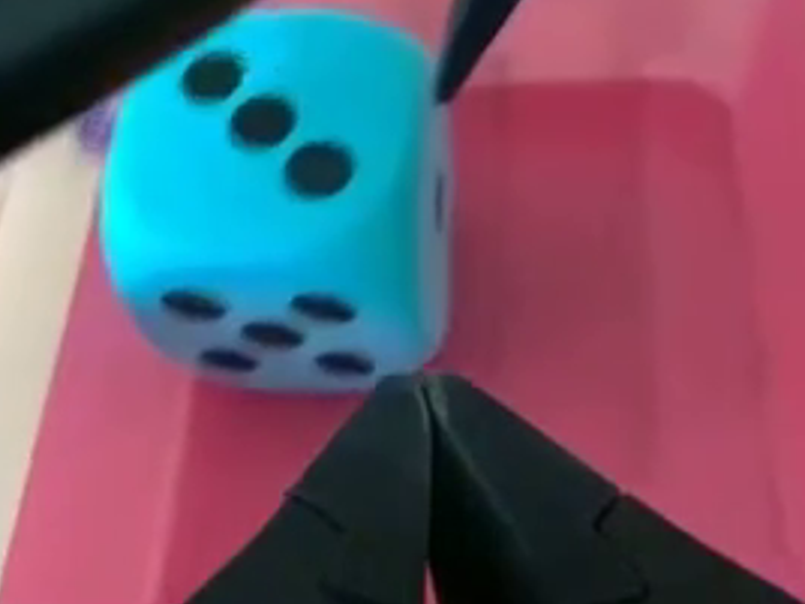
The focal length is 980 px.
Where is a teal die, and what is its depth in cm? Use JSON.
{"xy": [277, 151], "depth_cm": 23.4}
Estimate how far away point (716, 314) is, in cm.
28.0
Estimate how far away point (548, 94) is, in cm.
33.0
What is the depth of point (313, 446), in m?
0.280
